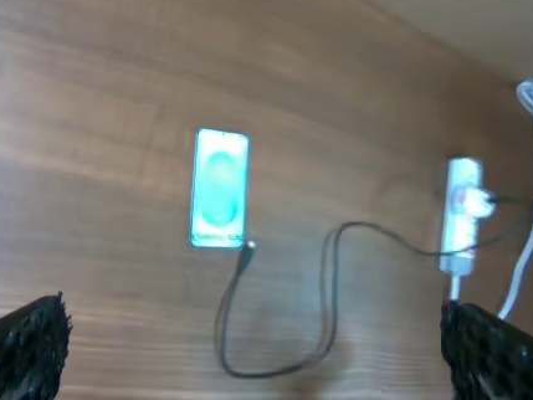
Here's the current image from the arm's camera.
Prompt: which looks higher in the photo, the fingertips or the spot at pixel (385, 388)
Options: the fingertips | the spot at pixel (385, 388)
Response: the fingertips

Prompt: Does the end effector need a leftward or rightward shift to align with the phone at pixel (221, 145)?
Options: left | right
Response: left

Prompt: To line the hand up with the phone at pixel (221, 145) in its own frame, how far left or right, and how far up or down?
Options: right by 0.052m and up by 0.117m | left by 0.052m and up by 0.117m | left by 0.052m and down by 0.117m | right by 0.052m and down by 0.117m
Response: left by 0.052m and down by 0.117m

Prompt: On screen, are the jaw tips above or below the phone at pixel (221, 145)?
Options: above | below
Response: below

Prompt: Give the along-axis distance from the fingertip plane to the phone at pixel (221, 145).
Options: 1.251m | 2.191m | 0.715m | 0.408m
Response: 0.408m

